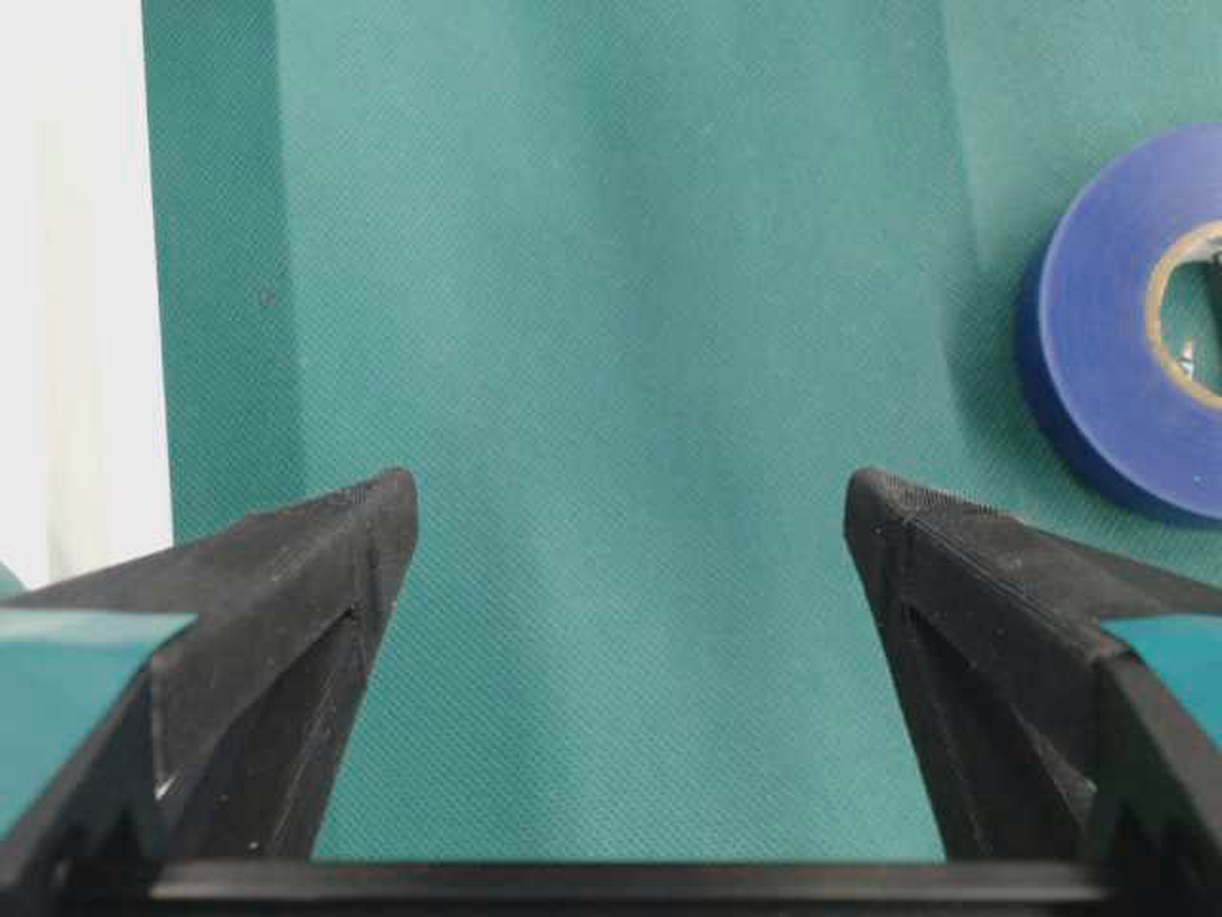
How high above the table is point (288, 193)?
0.0 inches.
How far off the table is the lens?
9.3 inches.
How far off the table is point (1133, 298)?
0.7 inches.
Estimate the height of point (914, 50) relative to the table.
0.0 inches.
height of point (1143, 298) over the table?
0.7 inches.
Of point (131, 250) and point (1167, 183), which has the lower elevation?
Point (1167, 183).
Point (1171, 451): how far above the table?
0.7 inches.
